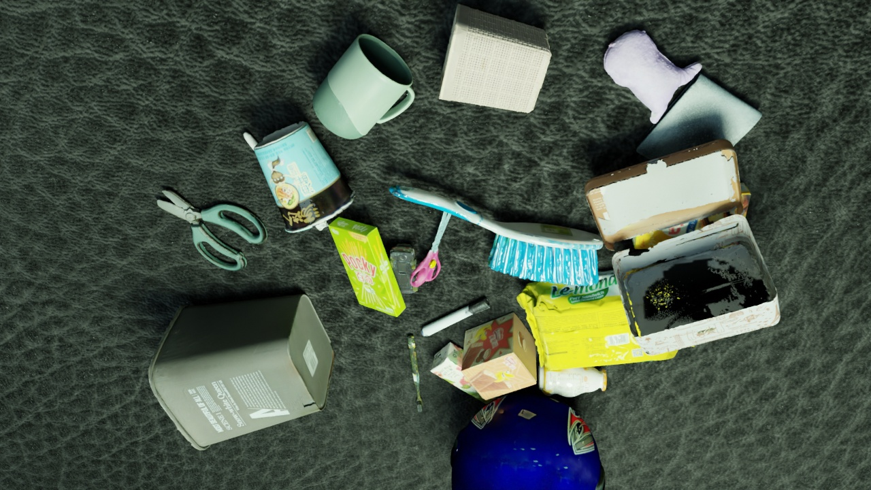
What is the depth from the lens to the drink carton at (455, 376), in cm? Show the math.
Edges: (431, 368), (485, 401)
Real size parallel to the image plane ≈ 10.8 cm
Size in pixels = sqrt((485 - 431)^2 + (401 - 368)^2) = 63 px
Focal length ≈ 620 px
Distance = focal length * real size / size in pixels = 620 * 10.8 / 63 = 106.3 cm
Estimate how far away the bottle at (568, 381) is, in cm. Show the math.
Edges: (538, 381), (607, 382)
Real size parallel to the image plane ≈ 11.4 cm
Size in pixels = sqrt((607 - 538)^2 + (382 - 381)^2) = 69 px
Distance = focal length * real size / size in pixels = 620 * 11.4 / 69 = 102.4 cm
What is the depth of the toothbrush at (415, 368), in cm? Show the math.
Edges: (410, 333), (421, 411)
Real size parallel to the image plane ≈ 14.0 cm
Size in pixels = sqrt((421 - 410)^2 + (411 - 333)^2) = 79 px
Distance = focal length * real size / size in pixels = 620 * 14.0 / 79 = 109.9 cm
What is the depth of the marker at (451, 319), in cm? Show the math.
Edges: (421, 333), (488, 302)
Real size parallel to the image plane ≈ 12.1 cm
Size in pixels = sqrt((488 - 421)^2 + (333 - 302)^2) = 74 px
Distance = focal length * real size / size in pixels = 620 * 12.1 / 74 = 101.4 cm
